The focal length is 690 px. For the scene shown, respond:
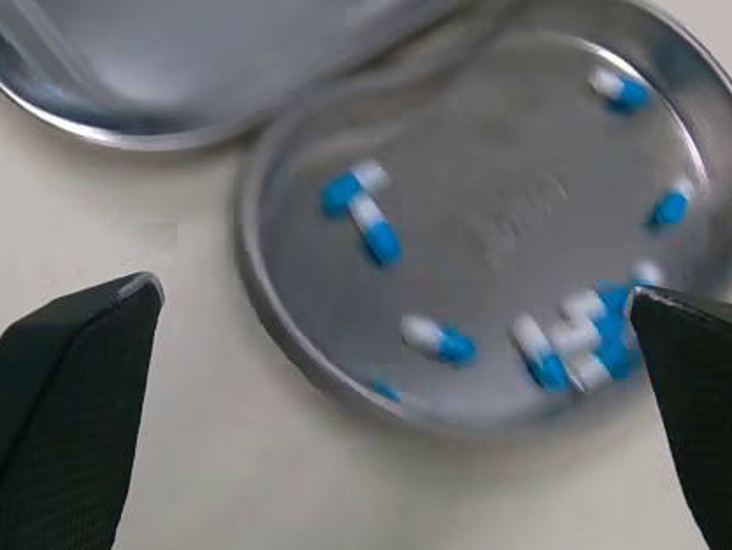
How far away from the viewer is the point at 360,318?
184 millimetres

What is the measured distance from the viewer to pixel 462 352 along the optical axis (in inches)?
7.35

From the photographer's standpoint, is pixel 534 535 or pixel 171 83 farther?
pixel 171 83

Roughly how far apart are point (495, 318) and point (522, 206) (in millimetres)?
40

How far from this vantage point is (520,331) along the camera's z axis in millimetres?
195

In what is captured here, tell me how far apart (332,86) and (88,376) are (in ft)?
0.46

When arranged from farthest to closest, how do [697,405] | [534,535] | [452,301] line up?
[452,301]
[534,535]
[697,405]

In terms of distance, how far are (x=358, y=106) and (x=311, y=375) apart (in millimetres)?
85

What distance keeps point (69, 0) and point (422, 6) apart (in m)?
0.11

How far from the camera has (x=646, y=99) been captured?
9.35 inches

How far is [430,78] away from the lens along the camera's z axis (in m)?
0.21

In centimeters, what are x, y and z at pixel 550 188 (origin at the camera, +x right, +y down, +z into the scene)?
(5.8, -2.7, 21.9)

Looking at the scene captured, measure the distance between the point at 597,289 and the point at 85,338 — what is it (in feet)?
0.56

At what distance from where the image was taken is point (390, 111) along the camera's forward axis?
8.21 inches

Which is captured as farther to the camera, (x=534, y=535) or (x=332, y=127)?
(x=332, y=127)

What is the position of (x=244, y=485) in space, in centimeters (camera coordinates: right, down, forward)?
(-2.8, 4.9, 15.8)

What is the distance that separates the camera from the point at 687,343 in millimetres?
88

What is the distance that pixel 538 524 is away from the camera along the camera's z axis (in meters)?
0.17

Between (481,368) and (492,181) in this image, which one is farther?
(492,181)

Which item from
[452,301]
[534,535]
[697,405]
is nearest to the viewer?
[697,405]

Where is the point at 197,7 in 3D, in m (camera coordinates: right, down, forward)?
(-0.054, -0.086, 0.215)

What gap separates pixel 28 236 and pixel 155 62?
0.07 metres

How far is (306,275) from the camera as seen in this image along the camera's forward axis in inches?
7.22
